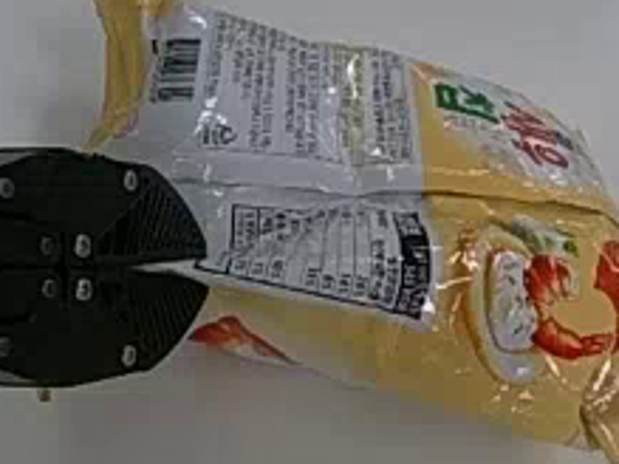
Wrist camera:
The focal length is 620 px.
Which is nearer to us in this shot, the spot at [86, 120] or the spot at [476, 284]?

The spot at [476, 284]

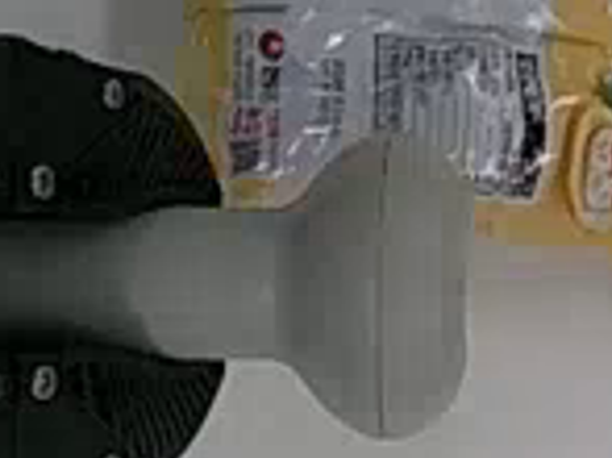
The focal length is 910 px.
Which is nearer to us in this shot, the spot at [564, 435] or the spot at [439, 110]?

The spot at [439, 110]

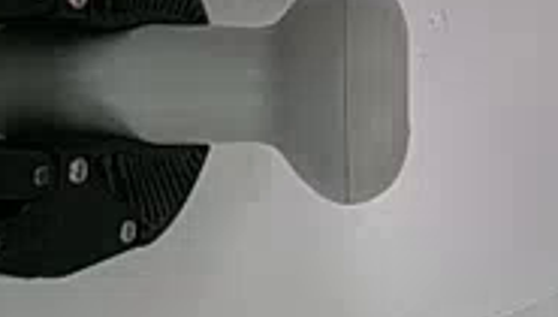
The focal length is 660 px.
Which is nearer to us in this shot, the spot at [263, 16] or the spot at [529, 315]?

The spot at [263, 16]

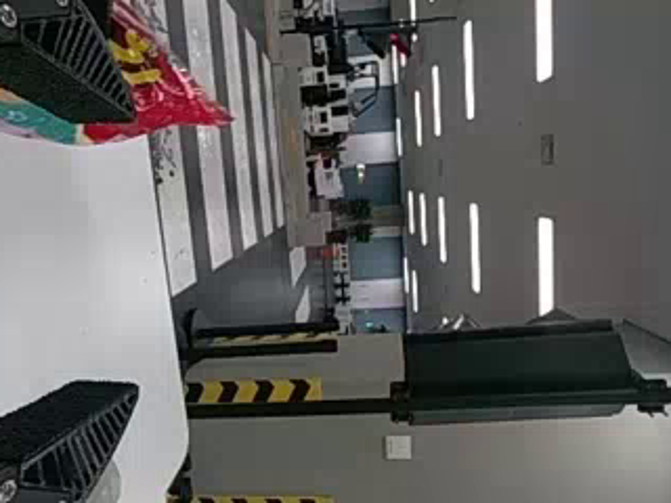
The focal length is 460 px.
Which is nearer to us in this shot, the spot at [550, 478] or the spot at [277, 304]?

The spot at [550, 478]

